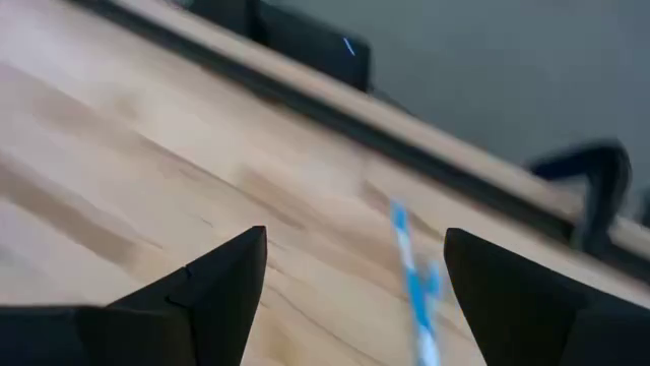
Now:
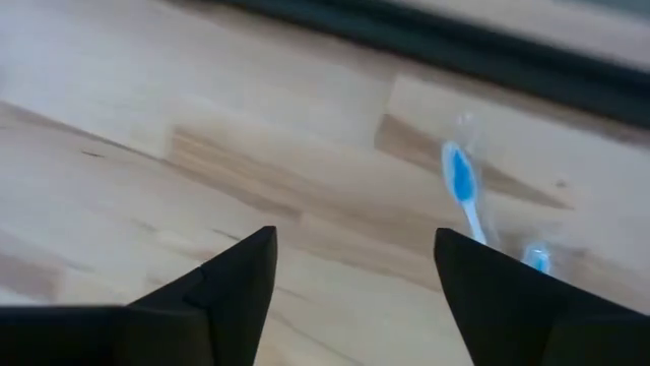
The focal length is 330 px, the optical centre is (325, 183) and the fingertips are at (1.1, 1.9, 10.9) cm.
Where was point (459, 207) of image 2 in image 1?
[399, 237]
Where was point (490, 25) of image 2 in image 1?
[416, 144]
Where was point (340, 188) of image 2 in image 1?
[333, 217]
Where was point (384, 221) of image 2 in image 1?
[357, 240]
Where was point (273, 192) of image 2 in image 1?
[293, 213]
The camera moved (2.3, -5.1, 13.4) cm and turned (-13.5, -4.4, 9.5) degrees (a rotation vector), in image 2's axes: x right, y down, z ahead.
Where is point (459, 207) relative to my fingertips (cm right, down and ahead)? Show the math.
Match in image 1: (399, 237)
Lens distortion: small
Corrected for the turn = (399, 237) rotated by (13.5, 4.4, -9.5) degrees = (427, 144)
Shift in y = 144 - 207 = -63 px
Pixels from centre = 144 - 183 = -39 px
Depth = (focal length * move down - pixels from centre * move ahead) / shift = (330 * (-5.1) - (-39) * 13.4) / (-63) = (-1683 - (-522.6)) / (-63) = -1160.4 / (-63) = 18.4 cm
Right of the camera = (x - centre x) * depth / focal length = (459 - 325) * 18.4 / 330 = 7.5 cm
Down from the camera = (y - centre y) * depth / focal length = (207 - 183) * 18.4 / 330 = 1.3 cm
From the fingertips = (right, down, depth) - fingertips = (7.5, 1.3, 18.4) - (1.1, 1.9, 10.9) = (6.4, -0.6, 7.5) cm
Between the fingers? no
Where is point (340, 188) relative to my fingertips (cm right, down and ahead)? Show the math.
Match in image 1: (333, 217)
Lens distortion: small
Corrected for the turn = (333, 217) rotated by (13.5, 4.4, -9.5) degrees = (358, 135)
Shift in y = 135 - 188 = -53 px
Pixels from centre = 135 - 183 = -48 px
Depth = (focal length * move down - pixels from centre * move ahead) / shift = (330 * (-5.1) - (-48) * 13.4) / (-53) = (-1683 - (-643.2)) / (-53) = -1039.8 / (-53) = 19.6 cm
Right of the camera = (x - centre x) * depth / focal length = (340 - 325) * 19.6 / 330 = 0.9 cm
Down from the camera = (y - centre y) * depth / focal length = (188 - 183) * 19.6 / 330 = 0.3 cm
From the fingertips = (right, down, depth) - fingertips = (0.9, 0.3, 19.6) - (1.1, 1.9, 10.9) = (-0.2, -1.6, 8.7) cm
Between the fingers? no
